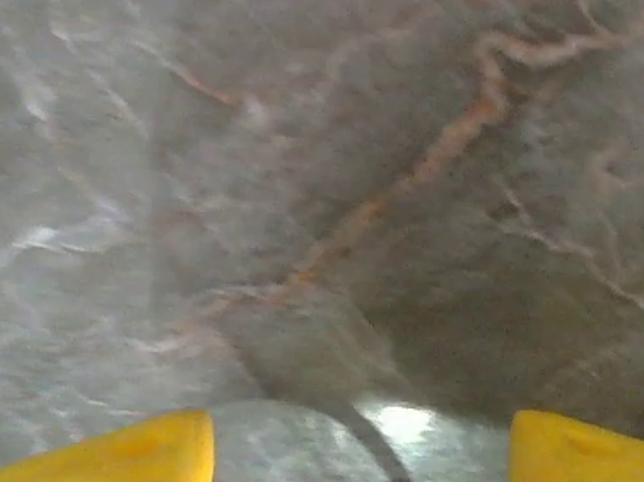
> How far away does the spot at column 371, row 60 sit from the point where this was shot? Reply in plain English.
Its depth is about 88 mm.
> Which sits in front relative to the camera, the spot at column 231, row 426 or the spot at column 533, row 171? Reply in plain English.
The spot at column 533, row 171 is nearer the lens.
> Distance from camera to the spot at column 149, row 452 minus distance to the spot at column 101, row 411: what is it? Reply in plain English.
Around -36 mm, I think.
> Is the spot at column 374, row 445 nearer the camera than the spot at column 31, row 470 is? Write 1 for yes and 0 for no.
0
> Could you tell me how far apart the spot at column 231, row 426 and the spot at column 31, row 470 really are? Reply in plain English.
Around 39 mm.
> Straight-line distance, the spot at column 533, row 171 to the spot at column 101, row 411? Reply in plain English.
Straight line: 81 mm.
